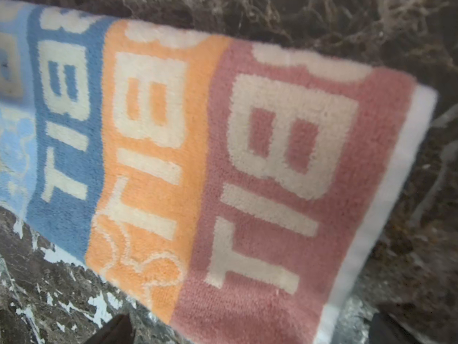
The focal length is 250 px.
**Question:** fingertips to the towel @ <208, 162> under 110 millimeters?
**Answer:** Yes.

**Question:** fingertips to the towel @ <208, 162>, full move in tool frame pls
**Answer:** 16 millimeters to the left, 49 millimeters up, 36 millimeters forward.

